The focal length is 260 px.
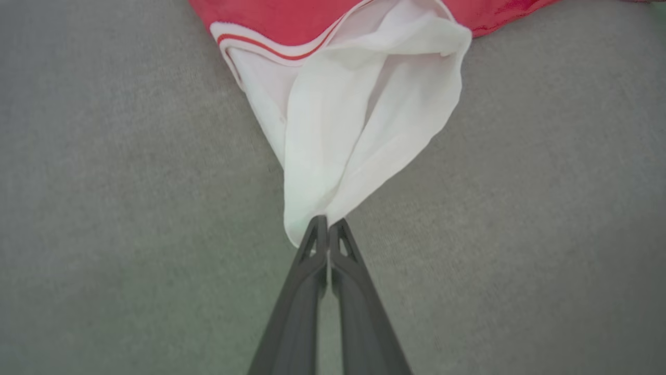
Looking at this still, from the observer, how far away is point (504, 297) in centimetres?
15.7

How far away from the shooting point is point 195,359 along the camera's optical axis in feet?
0.468

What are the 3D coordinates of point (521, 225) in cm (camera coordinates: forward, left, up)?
(16.6, -12.6, -3.0)

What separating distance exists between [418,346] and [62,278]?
0.225 metres

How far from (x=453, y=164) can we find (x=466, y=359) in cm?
12.1

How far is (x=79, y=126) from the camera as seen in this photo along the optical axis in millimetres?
165

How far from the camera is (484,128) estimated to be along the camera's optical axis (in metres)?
0.180

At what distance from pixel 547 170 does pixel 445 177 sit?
76 mm

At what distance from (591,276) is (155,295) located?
0.281 metres

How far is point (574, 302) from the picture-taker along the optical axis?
16.0 cm

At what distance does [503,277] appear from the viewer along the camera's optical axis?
0.159 metres

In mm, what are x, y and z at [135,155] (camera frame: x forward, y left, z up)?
(171, 134, 17)

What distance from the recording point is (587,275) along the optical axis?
0.163m

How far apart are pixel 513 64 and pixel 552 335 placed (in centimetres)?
19.4

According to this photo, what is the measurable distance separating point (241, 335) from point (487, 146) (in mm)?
200

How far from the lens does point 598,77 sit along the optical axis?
7.68 inches

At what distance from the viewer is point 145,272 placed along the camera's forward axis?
153 millimetres

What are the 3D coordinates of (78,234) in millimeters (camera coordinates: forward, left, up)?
(159, 165, -35)
